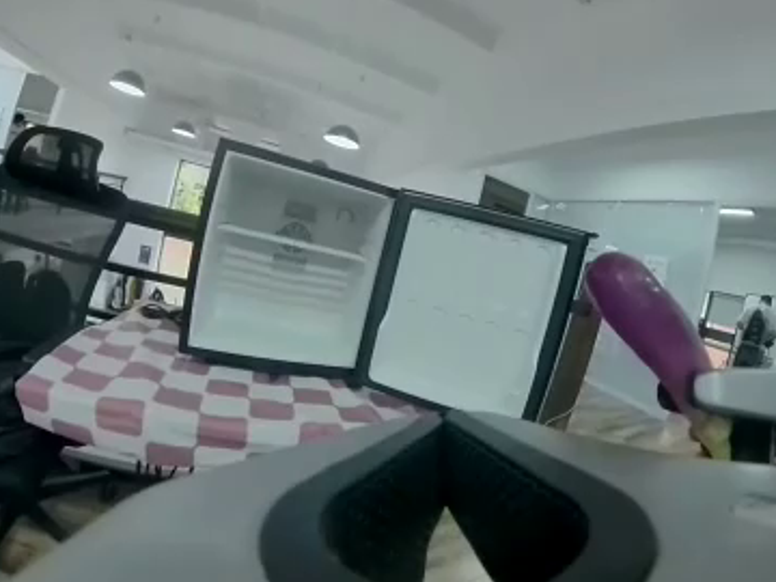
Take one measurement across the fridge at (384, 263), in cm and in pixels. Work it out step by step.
Physical size ≈ 46.5 cm
Edges: (354, 385), (403, 191)
Size in pixels = sqrt((403 - 354)^2 + (385 - 191)^2) = 200 px
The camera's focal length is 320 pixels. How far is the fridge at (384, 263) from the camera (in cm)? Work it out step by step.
Depth = focal length * physical size / size in pixels = 320 * 46.5 / 200 = 74.4 cm
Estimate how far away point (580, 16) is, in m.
2.337
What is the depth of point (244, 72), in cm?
396.0
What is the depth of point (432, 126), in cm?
430.9
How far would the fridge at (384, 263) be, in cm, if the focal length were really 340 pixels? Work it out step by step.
Depth = focal length * physical size / size in pixels = 340 * 46.5 / 200 = 79.0 cm
